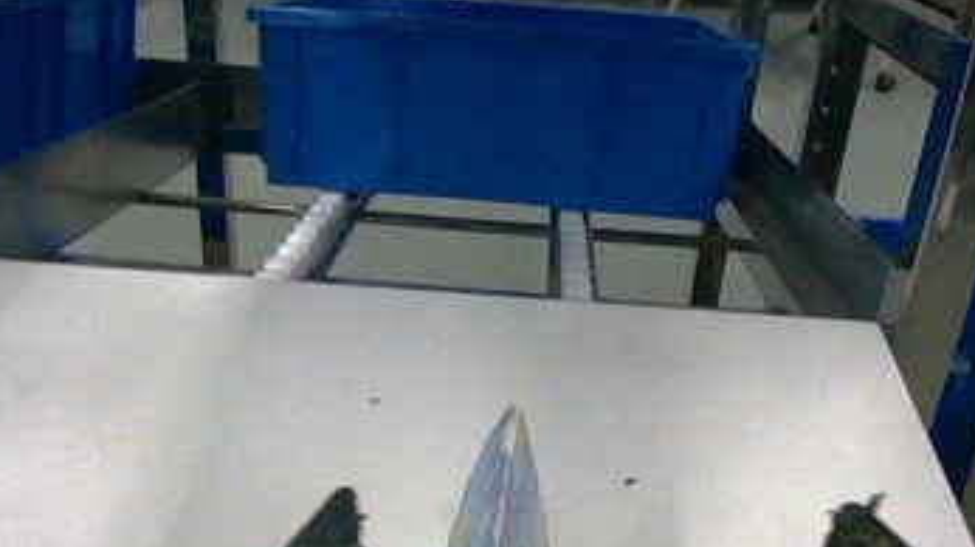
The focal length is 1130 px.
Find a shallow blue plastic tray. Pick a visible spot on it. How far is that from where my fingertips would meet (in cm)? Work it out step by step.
Where the fingertips would meet: pixel (597, 521), depth ~ 10.1 cm
Shallow blue plastic tray: pixel (348, 66), depth ~ 104.6 cm
Forward = object depth - fingertip depth = 104.6 - 10.1 = 94.5 cm
Right of the fingertips ~ -14.7 cm
Down from the fingertips ~ -20.7 cm
Total distance = sqrt(forward**2 + right**2 + down**2) = sqrt(94.5**2 + (-14.7)**2 + (-20.7)**2) = 97.9 cm
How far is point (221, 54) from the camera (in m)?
1.356
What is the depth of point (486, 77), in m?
1.042
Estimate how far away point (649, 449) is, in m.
0.549
